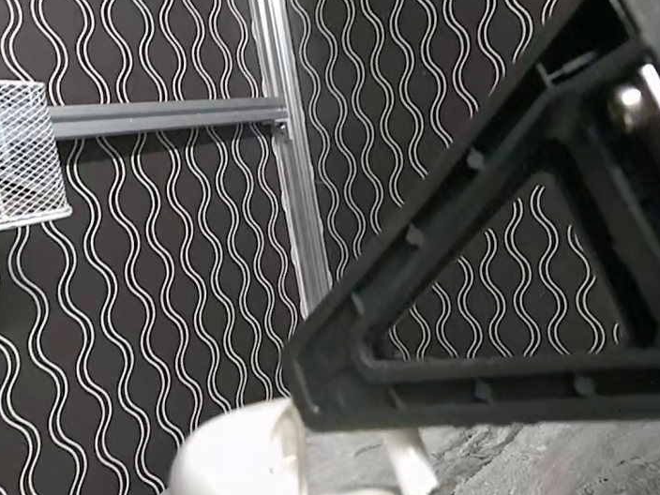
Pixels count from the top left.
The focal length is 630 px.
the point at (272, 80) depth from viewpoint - 95.8 cm
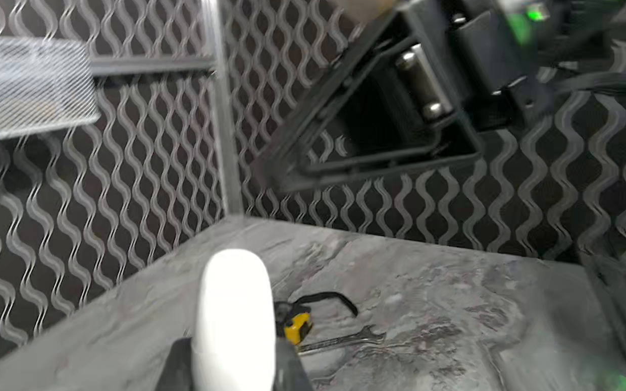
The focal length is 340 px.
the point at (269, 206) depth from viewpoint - 94.7 cm
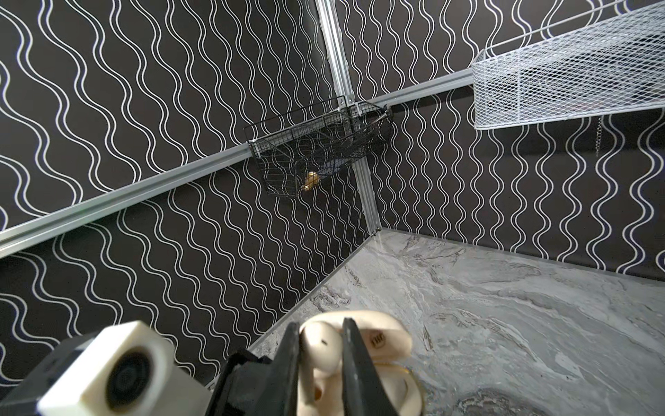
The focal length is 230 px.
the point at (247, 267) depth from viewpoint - 57.0 cm
